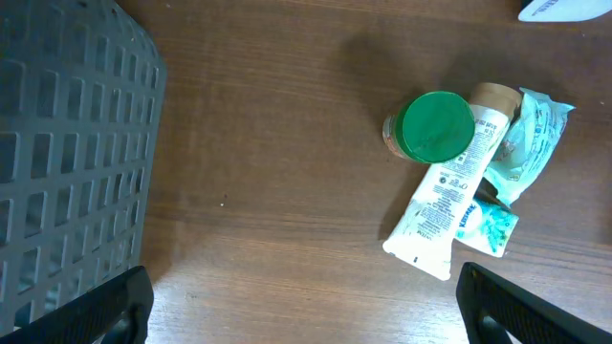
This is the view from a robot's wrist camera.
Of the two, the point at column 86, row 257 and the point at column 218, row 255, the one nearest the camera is the point at column 86, row 257.
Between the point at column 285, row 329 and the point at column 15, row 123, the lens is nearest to the point at column 15, row 123.
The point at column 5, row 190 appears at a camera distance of 15.8 centimeters.
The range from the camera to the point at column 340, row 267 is 37.9 centimeters.
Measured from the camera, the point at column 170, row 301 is 38.8 centimeters away.
